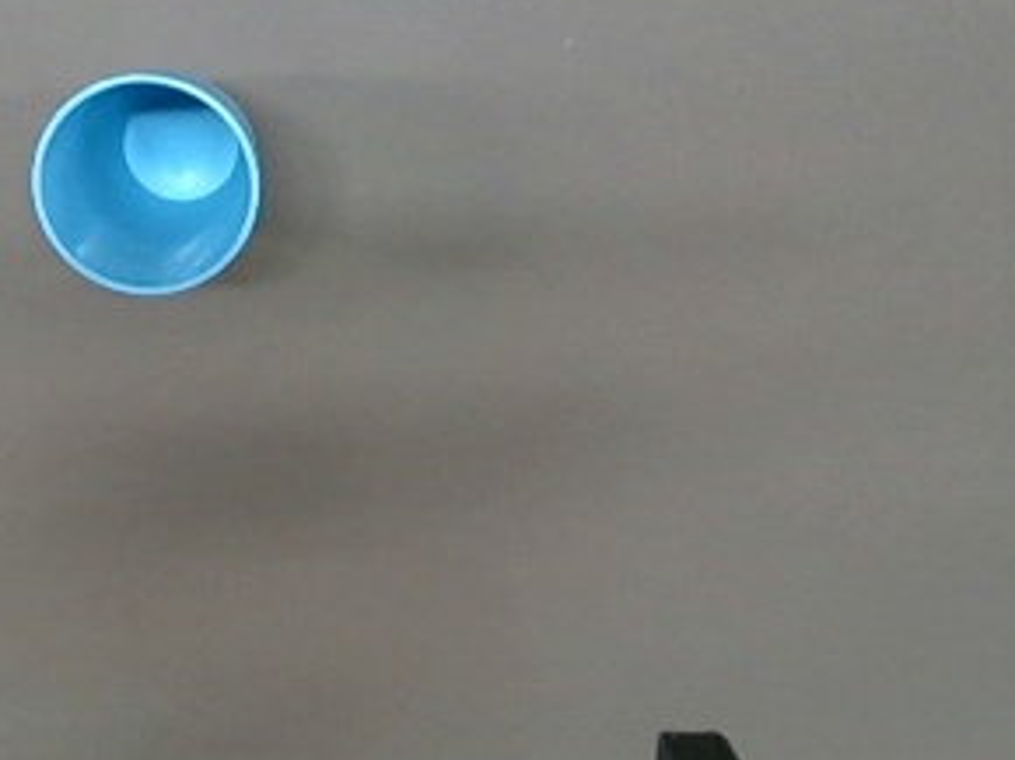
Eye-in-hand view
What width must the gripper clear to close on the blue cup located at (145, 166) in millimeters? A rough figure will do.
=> 89
